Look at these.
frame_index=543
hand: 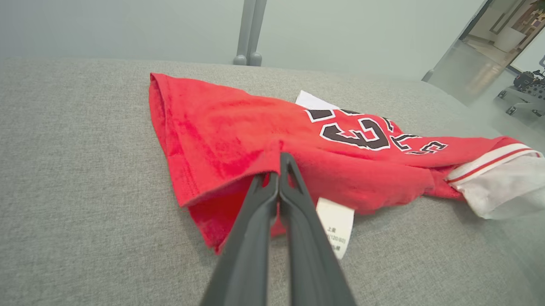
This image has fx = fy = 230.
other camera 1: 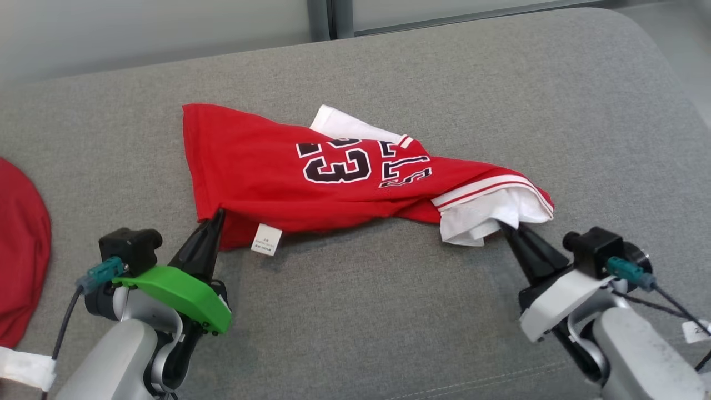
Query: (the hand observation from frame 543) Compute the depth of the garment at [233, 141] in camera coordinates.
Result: That's 19.6 centimeters.
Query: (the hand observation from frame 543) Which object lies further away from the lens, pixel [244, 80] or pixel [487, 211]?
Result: The more distant is pixel [244, 80].
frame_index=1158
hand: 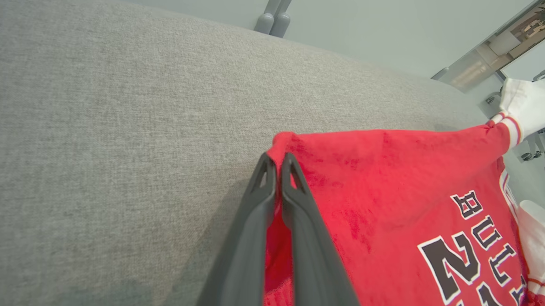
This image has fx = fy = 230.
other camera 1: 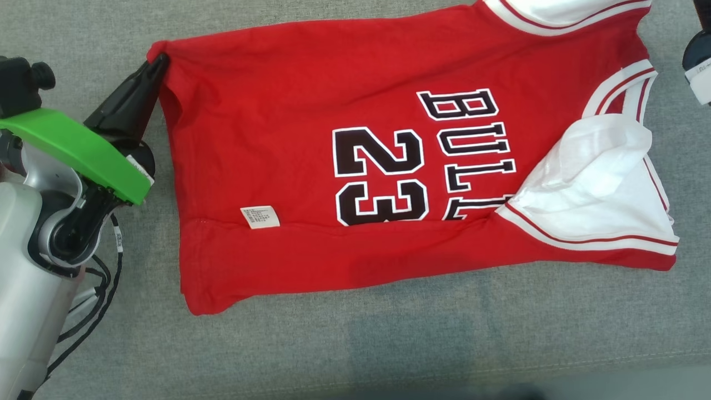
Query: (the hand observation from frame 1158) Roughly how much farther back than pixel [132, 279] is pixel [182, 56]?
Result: by 7.7 centimeters
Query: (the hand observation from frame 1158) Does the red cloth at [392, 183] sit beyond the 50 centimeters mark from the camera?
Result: no
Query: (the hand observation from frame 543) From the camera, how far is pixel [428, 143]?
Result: It's about 25.0 centimeters away.
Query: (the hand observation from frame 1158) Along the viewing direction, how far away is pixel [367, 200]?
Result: Estimated at 17.0 centimeters.
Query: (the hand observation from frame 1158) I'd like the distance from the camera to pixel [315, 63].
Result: That's 26.2 centimeters.
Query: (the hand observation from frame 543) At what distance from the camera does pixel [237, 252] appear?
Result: Pixel [237, 252] sits about 6.0 centimeters away.
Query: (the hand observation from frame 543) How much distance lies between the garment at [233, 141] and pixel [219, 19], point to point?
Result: Just about 49.6 centimeters.
